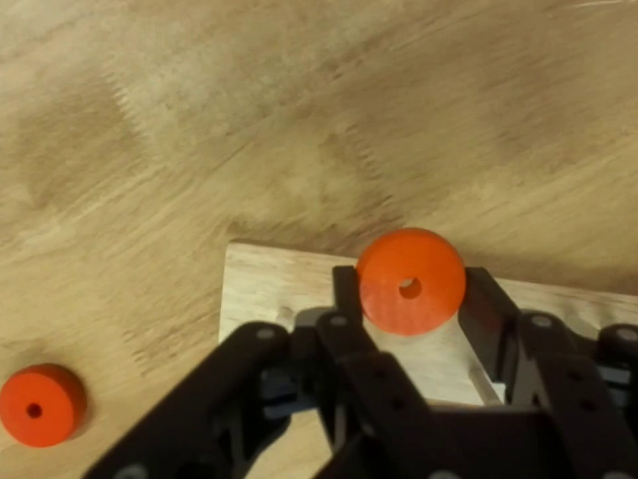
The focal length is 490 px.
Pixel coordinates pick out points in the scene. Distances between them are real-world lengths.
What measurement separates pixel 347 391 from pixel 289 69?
0.472 feet

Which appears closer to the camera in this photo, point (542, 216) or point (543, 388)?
point (543, 388)

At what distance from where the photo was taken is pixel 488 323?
0.467 feet

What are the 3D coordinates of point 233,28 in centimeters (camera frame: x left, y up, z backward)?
(3.5, 8.5, -19.9)

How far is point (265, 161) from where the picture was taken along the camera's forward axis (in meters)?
0.205

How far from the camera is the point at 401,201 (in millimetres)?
203

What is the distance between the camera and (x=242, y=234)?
0.210 meters

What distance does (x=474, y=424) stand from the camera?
91 mm

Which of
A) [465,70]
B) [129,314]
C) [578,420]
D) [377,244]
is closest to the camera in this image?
[578,420]

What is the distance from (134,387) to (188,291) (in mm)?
52

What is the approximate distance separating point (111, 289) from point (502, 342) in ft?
0.542

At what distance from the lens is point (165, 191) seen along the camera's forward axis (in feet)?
0.687

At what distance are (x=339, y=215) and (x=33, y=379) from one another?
15.2cm

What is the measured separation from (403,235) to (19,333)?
181 mm

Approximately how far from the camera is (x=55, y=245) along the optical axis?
0.216m

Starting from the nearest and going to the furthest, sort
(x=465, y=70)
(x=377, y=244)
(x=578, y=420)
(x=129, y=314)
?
1. (x=578, y=420)
2. (x=377, y=244)
3. (x=465, y=70)
4. (x=129, y=314)

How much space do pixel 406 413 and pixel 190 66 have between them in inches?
6.66

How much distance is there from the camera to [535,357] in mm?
103

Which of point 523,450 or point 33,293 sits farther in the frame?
point 33,293

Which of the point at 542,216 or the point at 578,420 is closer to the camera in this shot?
the point at 578,420

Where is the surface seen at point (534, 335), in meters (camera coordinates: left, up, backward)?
(-0.053, -0.023, -0.119)

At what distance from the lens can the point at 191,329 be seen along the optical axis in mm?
217

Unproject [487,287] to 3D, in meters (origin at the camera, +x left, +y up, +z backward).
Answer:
(-0.051, -0.015, -0.149)
